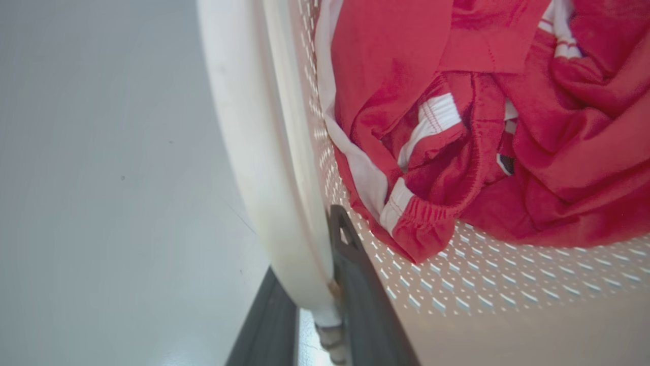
Can you tell if the surface at <513, 314> is more than 8 centimeters away from the camera?
(A) Yes
(B) No
Answer:
A
Of the surface at <440, 305> and the surface at <404, 146>, which is a longer way from the camera?
(A) the surface at <440, 305>
(B) the surface at <404, 146>
Answer:
B
Given 10 centimeters, is the surface at <147, 288> nearer the camera than that?
(A) Yes
(B) No
Answer:
B
The surface at <192, 297> is how far from the camera?
(A) 18.5 centimeters
(B) 26.6 centimeters
Answer:
A
I'd like to know the distance between the surface at <192, 297> and the surface at <404, 146>.
(A) 9.3 centimeters
(B) 18.4 centimeters
(C) 71.5 centimeters
(D) 36.2 centimeters
Answer:
B
How far back from the lens is the surface at <515, 183>?
(A) 16.8 centimeters
(B) 24.8 centimeters
Answer:
A
What's the depth of the surface at <444, 293> in this frame?
(A) 13.2 centimeters
(B) 24.6 centimeters
Answer:
A
